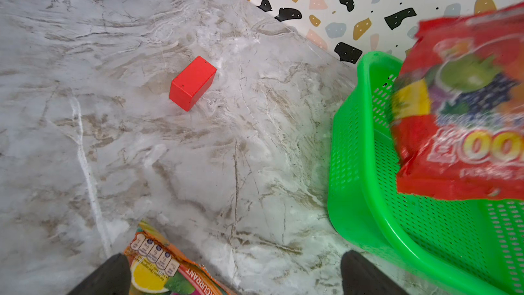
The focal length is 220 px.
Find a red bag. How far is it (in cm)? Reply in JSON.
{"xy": [470, 125], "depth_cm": 17.7}
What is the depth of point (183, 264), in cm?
17.6
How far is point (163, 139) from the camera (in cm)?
23.7
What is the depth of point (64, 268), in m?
0.164
